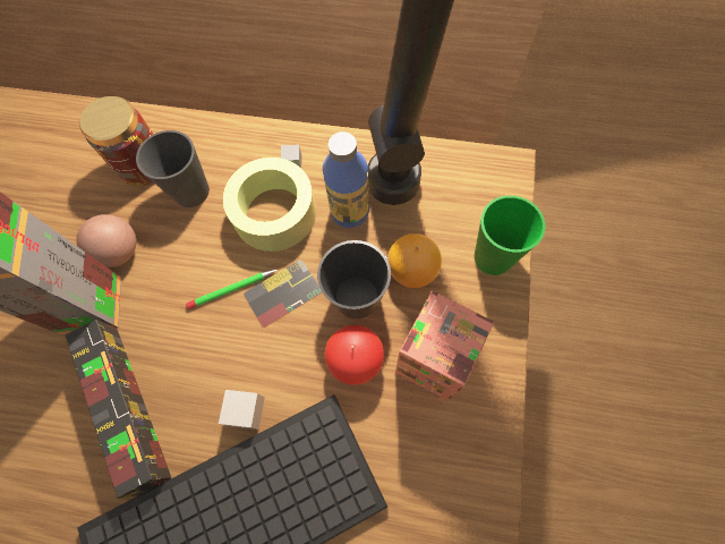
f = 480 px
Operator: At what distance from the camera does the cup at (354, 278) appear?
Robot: The camera is 60.3 cm from the cup at (354, 278).
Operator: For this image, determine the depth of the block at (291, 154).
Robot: Around 65.0 cm.
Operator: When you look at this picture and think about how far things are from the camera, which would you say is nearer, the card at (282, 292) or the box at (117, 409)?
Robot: The closer one is the box.
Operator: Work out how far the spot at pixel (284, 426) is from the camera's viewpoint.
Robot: 53.1 cm.
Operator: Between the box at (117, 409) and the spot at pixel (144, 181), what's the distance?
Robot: Looks like 31.0 cm.
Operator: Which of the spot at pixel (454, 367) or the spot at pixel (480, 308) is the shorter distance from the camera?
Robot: That's the spot at pixel (454, 367).
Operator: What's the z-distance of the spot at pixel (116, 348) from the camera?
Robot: I'd say 55.8 cm.
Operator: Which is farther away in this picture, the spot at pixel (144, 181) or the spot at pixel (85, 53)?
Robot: I'd go with the spot at pixel (85, 53).
